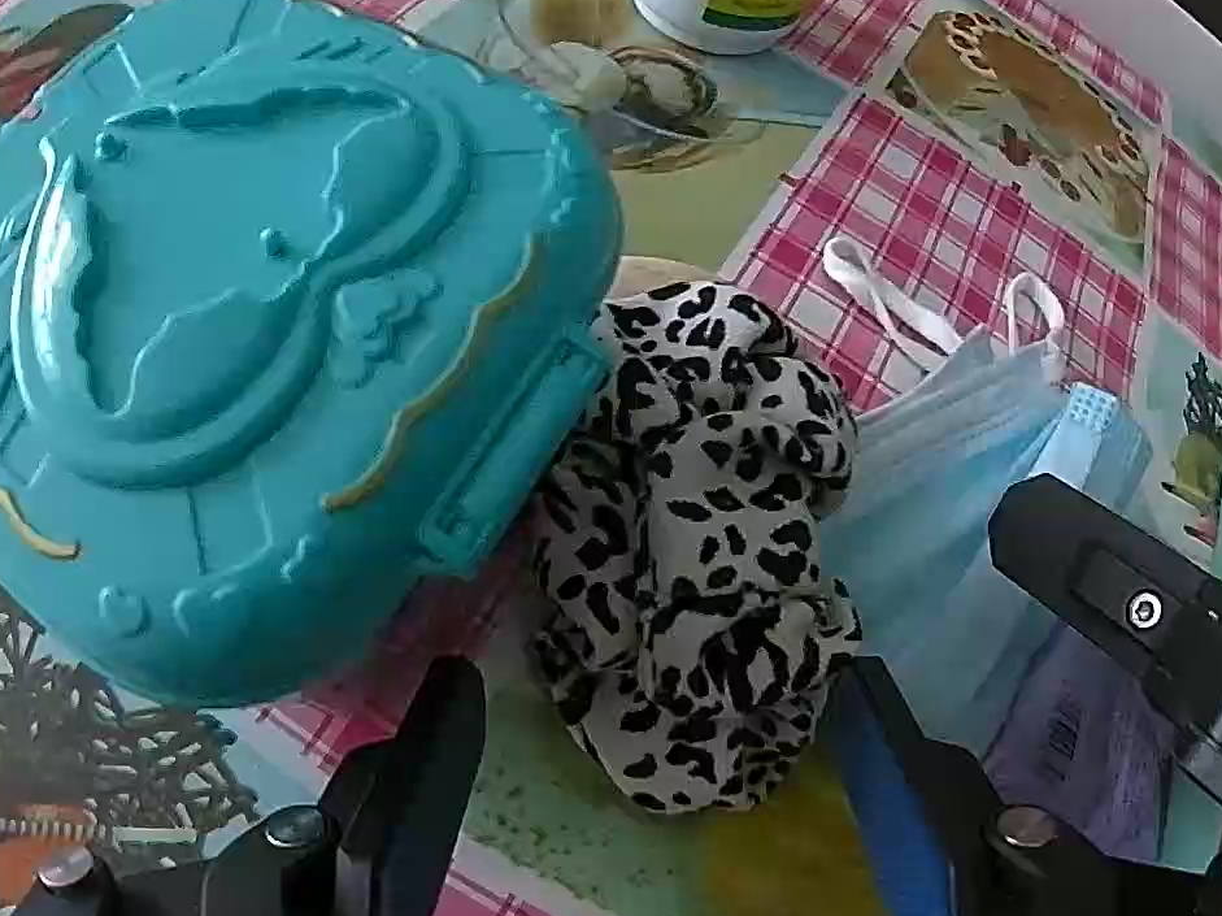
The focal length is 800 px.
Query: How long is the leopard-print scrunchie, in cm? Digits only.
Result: 9.0
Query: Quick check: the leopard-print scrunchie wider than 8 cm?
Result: no
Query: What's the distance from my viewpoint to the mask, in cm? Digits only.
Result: 15.4
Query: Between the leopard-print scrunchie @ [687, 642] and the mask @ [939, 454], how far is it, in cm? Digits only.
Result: 7.5
